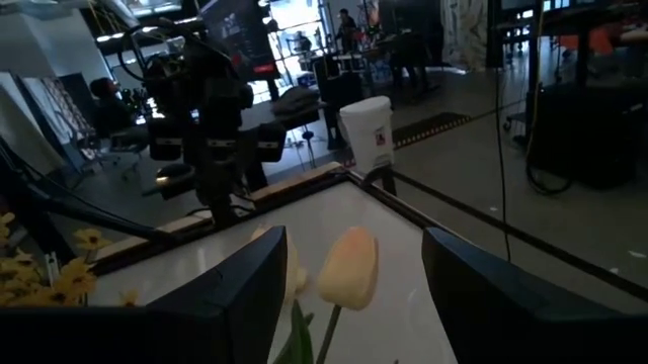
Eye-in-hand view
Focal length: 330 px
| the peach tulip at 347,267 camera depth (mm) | 179 |
